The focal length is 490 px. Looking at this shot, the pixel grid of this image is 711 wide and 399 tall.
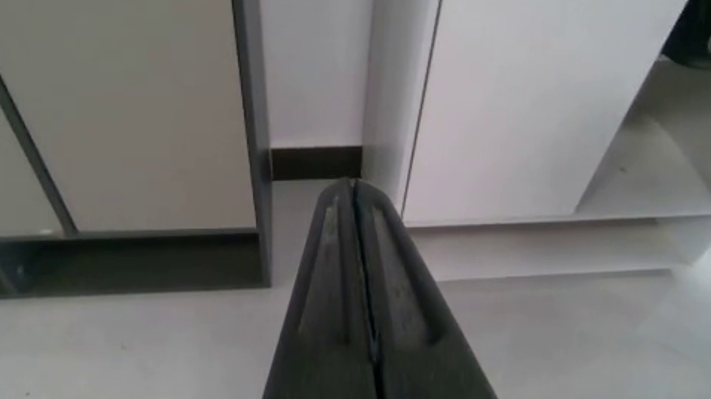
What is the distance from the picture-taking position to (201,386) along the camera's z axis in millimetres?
591

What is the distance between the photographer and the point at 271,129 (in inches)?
32.36

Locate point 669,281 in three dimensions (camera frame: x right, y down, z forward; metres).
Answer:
(0.483, 0.128, 0.788)

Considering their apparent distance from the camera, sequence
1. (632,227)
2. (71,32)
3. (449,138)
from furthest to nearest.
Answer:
(632,227)
(449,138)
(71,32)

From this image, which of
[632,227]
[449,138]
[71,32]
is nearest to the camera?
[71,32]

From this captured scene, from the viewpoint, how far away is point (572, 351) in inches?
26.86

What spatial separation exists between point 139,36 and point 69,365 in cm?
43.5

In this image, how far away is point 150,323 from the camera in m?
0.645

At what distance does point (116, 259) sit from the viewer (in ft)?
2.222

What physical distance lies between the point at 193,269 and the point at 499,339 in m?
0.439

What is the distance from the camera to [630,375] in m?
0.662

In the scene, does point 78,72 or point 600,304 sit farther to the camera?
point 600,304

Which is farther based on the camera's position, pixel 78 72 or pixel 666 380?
pixel 666 380

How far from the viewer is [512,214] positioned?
0.660 meters

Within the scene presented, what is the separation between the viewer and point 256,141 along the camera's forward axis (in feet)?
1.728

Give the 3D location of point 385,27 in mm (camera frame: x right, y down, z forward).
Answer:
(35, -210, 612)

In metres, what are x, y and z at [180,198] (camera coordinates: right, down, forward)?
(-0.206, -0.002, 0.559)

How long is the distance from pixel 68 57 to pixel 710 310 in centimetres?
89.5

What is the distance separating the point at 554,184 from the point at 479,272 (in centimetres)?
18.0

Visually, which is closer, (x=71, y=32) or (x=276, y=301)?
(x=71, y=32)

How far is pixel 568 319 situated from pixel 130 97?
2.111 feet

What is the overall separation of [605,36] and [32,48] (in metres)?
0.538

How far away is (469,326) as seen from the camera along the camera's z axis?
2.293ft
